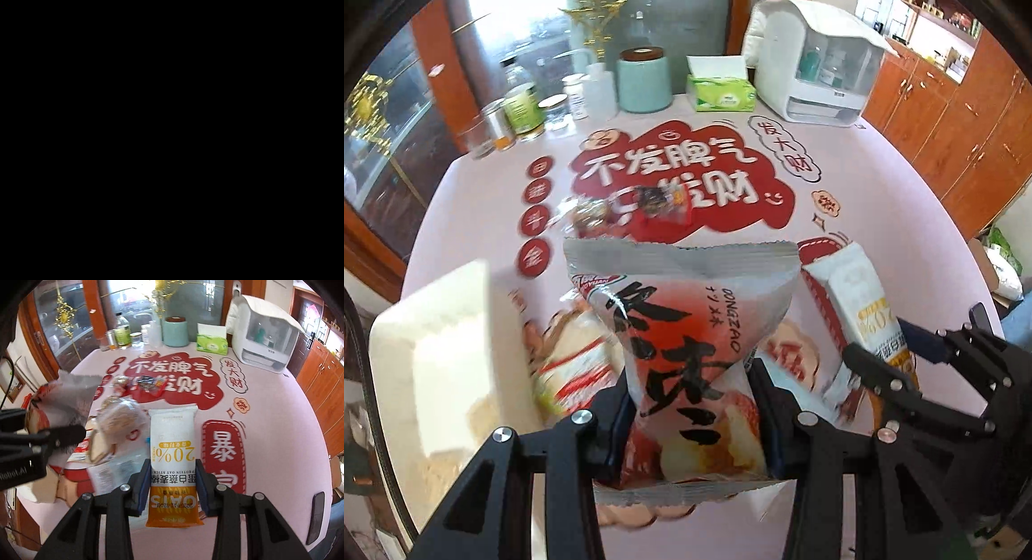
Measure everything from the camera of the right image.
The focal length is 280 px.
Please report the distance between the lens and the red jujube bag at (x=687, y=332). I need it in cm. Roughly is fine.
It's roughly 7 cm from the lens.

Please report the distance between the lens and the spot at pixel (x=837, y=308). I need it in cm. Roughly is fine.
It's roughly 16 cm from the lens.

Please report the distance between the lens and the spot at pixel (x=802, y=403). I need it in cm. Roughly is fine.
It's roughly 23 cm from the lens.

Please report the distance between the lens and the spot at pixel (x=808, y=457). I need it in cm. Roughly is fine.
It's roughly 6 cm from the lens.

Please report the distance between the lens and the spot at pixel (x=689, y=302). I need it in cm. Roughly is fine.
It's roughly 8 cm from the lens.

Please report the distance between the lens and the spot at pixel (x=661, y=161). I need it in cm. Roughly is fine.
It's roughly 42 cm from the lens.

